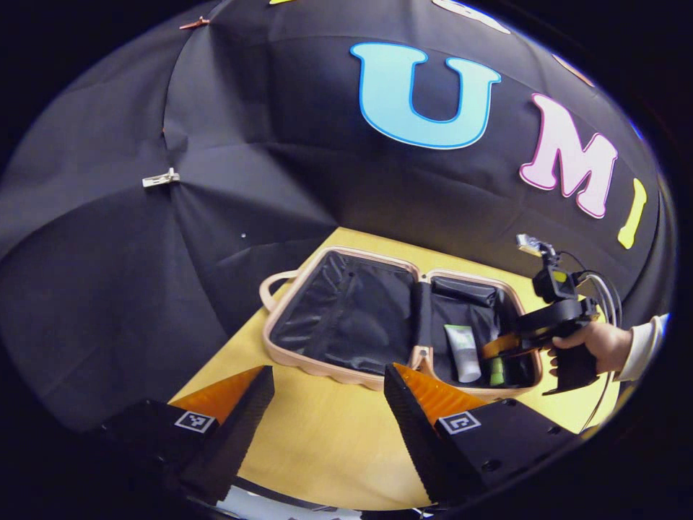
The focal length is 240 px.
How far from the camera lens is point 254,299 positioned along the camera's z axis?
0.722m

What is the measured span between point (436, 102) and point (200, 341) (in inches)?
36.56

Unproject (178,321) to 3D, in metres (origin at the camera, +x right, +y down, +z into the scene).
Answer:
(-0.466, 0.193, 0.500)

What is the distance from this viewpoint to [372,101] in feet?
1.243

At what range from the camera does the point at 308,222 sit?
0.702 meters

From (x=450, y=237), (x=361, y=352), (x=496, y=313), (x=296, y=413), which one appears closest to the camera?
(x=296, y=413)

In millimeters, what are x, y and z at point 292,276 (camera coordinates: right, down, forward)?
(-107, 39, 451)

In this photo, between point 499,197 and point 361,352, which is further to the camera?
point 499,197

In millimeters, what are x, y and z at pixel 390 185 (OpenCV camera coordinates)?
(111, -212, 545)

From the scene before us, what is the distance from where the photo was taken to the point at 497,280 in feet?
1.512

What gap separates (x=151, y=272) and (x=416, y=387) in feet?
1.991

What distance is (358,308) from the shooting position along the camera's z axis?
15.75 inches

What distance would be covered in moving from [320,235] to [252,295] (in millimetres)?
324

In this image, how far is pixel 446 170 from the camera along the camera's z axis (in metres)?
0.462

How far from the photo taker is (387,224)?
661 millimetres

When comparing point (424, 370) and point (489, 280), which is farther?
point (489, 280)

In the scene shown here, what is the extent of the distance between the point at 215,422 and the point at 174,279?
22.84 inches

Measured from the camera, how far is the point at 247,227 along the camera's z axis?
623 millimetres

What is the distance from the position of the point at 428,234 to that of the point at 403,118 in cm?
36.6

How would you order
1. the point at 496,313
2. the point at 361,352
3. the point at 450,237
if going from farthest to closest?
the point at 450,237
the point at 496,313
the point at 361,352

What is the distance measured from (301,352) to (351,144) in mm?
498

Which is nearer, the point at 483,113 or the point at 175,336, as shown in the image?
the point at 483,113

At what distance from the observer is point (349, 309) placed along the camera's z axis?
39.5 centimetres
